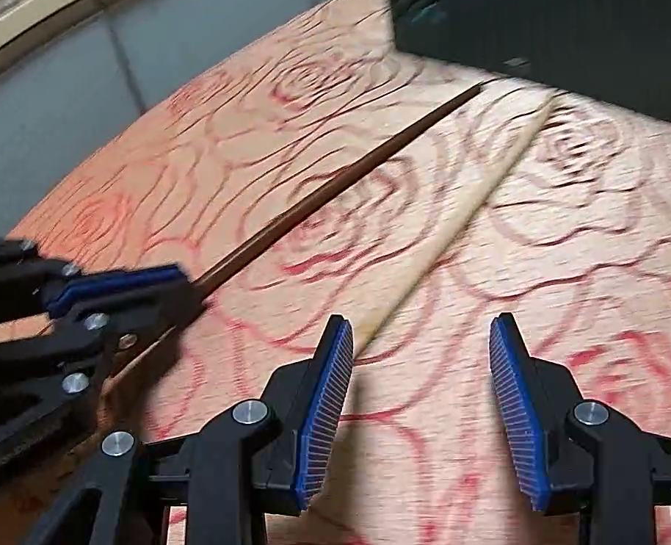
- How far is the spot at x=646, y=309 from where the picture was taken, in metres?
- Roughly 0.135 metres from the viewpoint.
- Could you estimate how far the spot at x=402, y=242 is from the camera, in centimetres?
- Depth: 18.1 centimetres.
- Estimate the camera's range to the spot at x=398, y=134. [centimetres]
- It's 23.1 centimetres away.
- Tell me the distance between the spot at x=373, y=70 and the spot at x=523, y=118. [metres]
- Close to 0.114 metres.
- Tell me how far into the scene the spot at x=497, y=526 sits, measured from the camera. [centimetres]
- Close to 10.7 centimetres.
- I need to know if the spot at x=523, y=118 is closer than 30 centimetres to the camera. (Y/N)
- Y.
